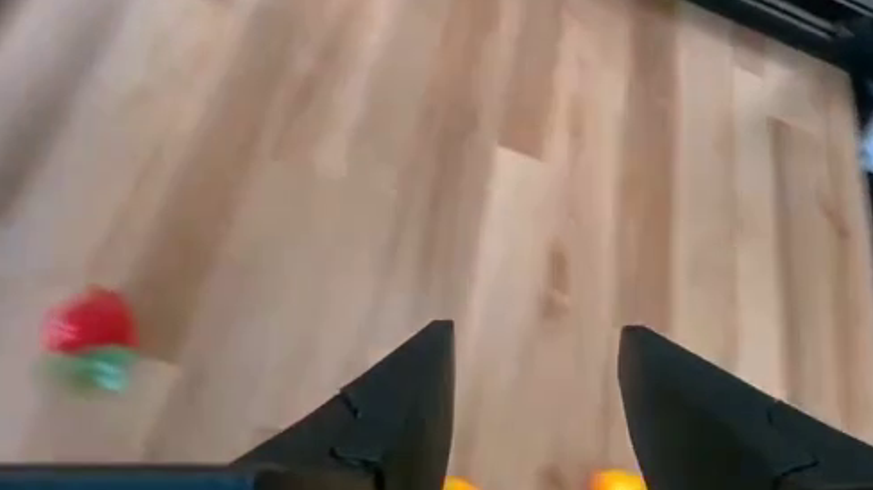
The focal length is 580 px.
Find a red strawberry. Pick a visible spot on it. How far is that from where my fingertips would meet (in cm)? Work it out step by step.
Where the fingertips would meet: pixel (540, 359), depth ~ 11.0 cm
Red strawberry: pixel (92, 322), depth ~ 23.8 cm
Forward = object depth - fingertip depth = 23.8 - 11.0 = 12.8 cm
Right of the fingertips ~ -17.3 cm
Down from the fingertips ~ 0.8 cm
Straight-line distance = sqrt(forward**2 + right**2 + down**2) = sqrt(12.8**2 + (-17.3)**2 + 0.8**2) = 21.5 cm
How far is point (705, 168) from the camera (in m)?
0.427
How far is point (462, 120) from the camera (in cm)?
36.8
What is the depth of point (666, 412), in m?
0.083
